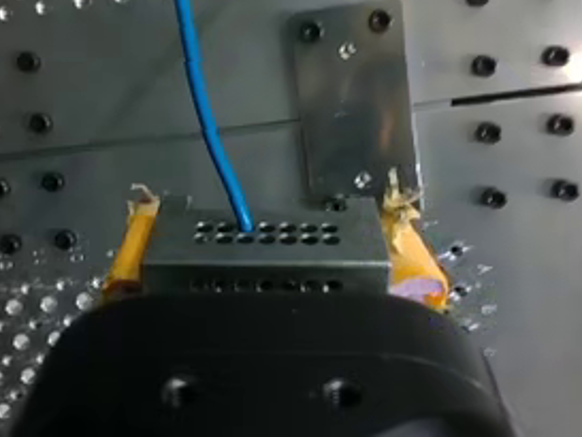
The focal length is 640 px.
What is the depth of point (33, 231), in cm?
33.6
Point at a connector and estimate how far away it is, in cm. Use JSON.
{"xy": [263, 239], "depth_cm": 11.8}
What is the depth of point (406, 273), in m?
0.120
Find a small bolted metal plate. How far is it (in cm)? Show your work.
Location: (352, 101)
Endpoints: (295, 107), (407, 94)
Size in the image = √((407 − 295)² + (107 − 94)²) = 113 px
Physical size ≈ 5.2 cm
Depth = focal length × physical size ÷ size in the image = 640 × 5.2 ÷ 113 = 29.5 cm
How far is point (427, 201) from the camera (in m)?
0.302
